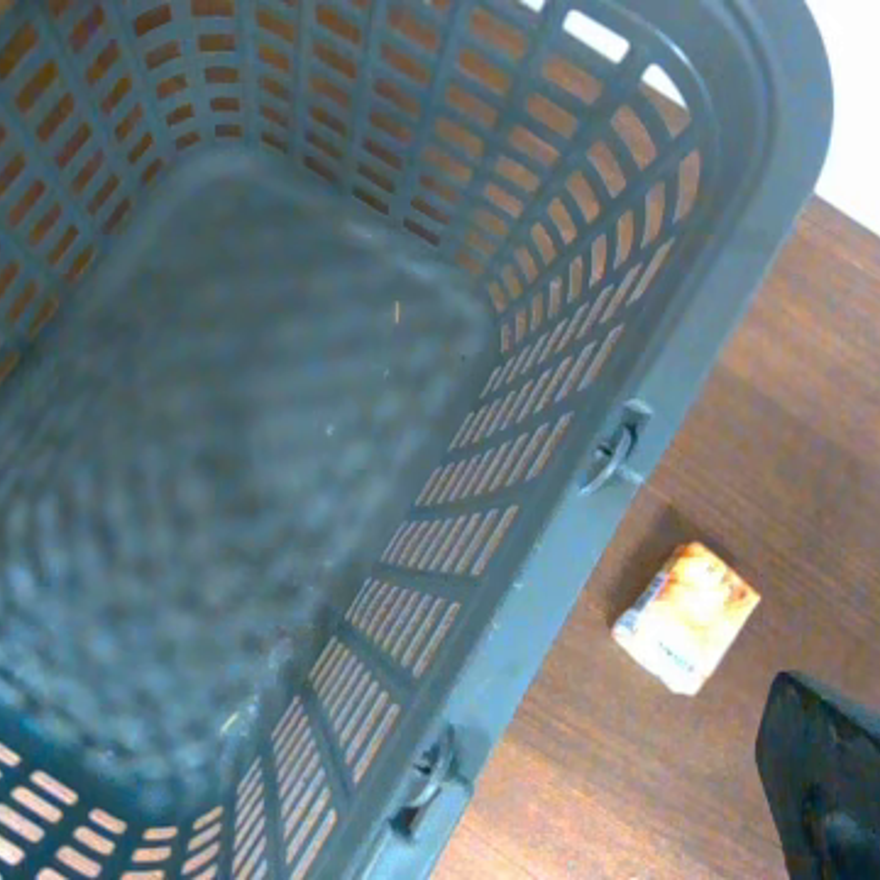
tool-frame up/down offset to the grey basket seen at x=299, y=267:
down: 4.7 cm
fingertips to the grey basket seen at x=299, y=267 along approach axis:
41.8 cm
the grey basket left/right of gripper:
left
